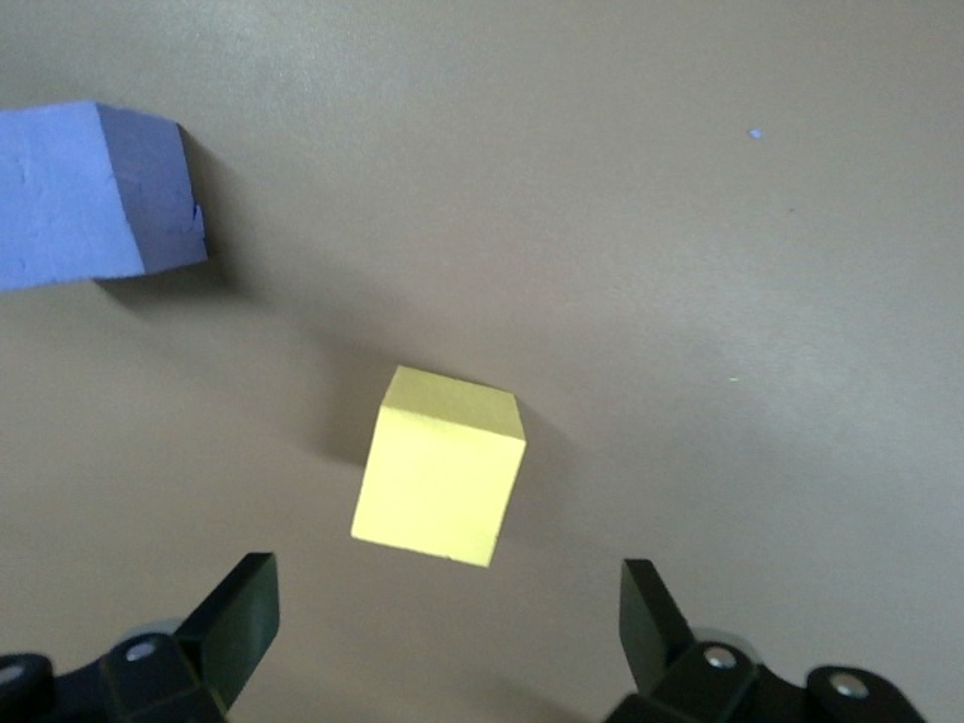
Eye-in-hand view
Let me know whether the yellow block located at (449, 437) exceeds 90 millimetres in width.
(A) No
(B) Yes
(A) No
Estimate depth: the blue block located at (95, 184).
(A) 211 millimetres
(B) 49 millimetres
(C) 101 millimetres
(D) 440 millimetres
(A) 211 millimetres
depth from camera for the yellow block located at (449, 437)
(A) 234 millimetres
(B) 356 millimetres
(A) 234 millimetres
